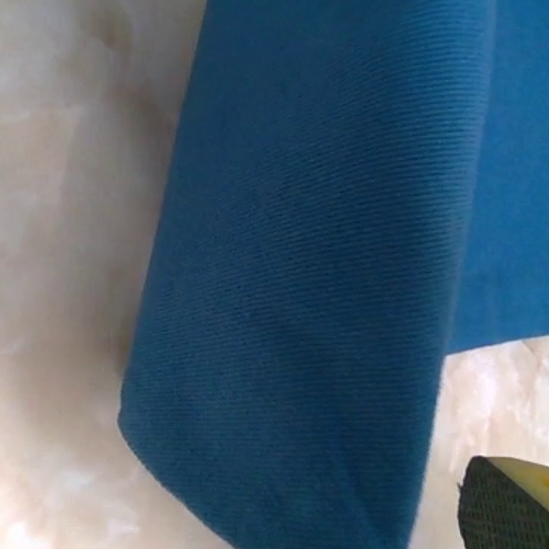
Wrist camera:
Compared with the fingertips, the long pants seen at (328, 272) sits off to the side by 3 centimeters right.
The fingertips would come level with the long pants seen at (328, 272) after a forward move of 5 centimeters.
